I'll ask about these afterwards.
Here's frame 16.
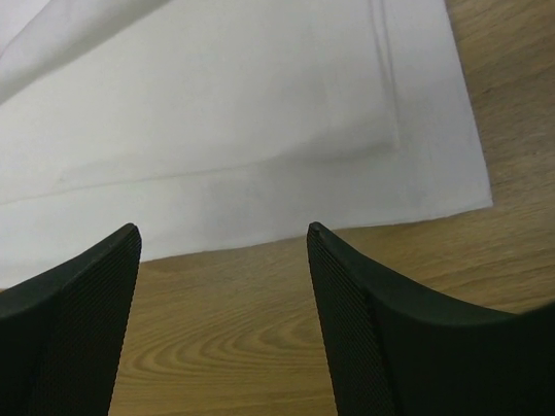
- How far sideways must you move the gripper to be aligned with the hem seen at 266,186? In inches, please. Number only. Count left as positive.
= -0.8
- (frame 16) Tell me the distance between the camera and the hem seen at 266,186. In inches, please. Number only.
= 8.3
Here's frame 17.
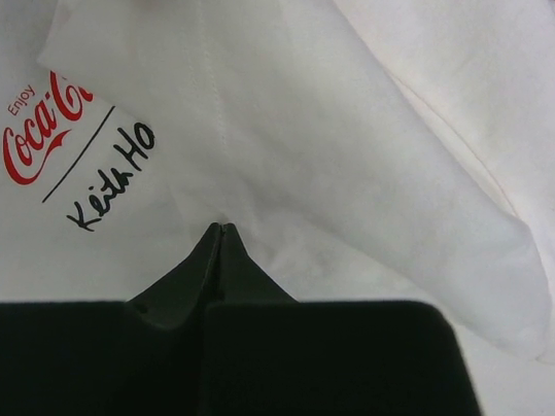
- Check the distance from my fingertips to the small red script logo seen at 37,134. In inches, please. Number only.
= 3.0
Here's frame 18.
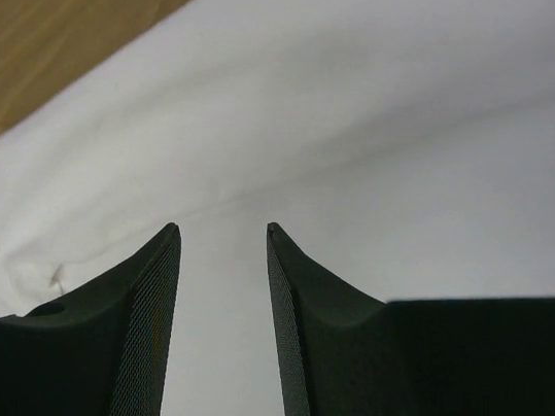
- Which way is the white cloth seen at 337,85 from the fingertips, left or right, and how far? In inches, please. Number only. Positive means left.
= -2.2
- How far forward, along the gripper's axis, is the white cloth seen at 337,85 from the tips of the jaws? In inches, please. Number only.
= 3.1
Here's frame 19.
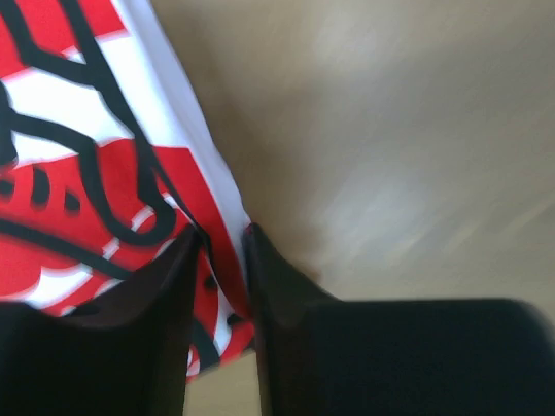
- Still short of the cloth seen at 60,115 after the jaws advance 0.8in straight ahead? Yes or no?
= Yes
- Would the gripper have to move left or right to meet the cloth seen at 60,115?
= left
